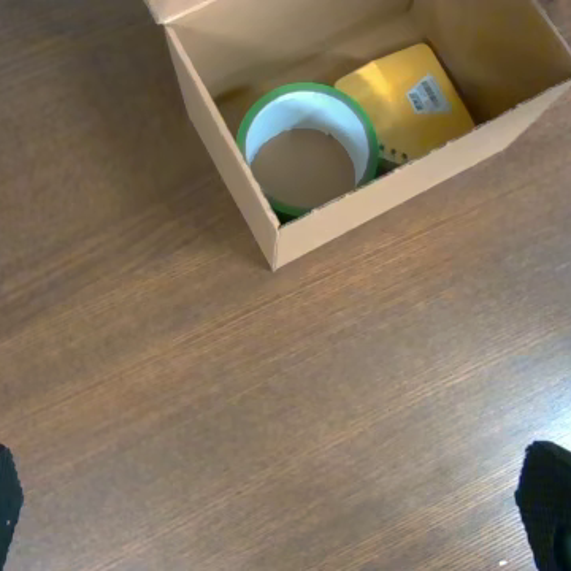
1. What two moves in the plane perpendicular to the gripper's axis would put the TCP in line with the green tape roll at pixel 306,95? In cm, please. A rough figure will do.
2 to the right, 4 up
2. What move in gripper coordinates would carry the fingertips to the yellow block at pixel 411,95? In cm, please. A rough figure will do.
10 to the right, 3 up, 31 forward
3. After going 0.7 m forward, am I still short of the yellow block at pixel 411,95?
no
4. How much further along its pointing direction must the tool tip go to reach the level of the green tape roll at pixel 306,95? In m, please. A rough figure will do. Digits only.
0.28
